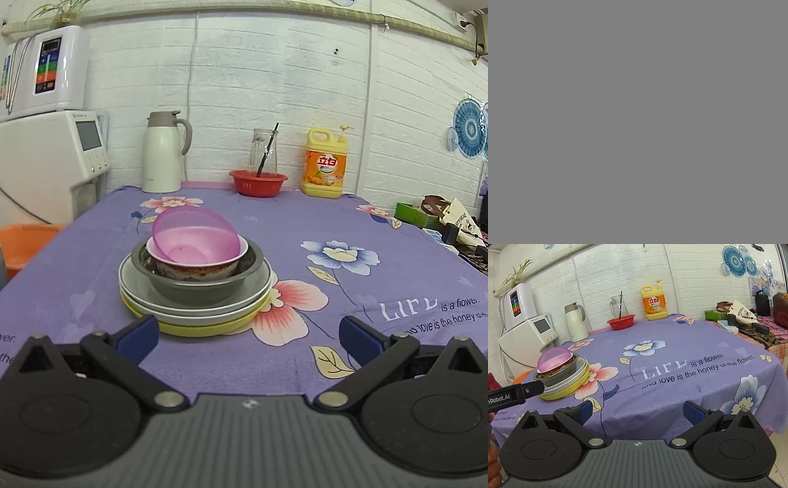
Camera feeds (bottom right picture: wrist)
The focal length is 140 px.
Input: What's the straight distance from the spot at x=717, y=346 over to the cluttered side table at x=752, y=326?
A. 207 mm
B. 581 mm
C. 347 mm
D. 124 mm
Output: B
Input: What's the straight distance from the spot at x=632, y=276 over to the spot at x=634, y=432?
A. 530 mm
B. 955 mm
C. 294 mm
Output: B
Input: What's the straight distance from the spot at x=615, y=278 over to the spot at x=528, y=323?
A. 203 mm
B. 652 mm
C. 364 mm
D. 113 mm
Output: B
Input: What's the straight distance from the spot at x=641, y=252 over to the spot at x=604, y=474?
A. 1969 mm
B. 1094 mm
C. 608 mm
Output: B
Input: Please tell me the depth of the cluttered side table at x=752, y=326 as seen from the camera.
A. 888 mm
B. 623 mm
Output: B
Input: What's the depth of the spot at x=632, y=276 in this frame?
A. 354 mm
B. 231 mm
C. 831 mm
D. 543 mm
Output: C
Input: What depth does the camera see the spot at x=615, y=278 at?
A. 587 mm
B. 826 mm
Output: B
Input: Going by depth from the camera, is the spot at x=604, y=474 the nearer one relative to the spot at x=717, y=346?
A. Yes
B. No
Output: A
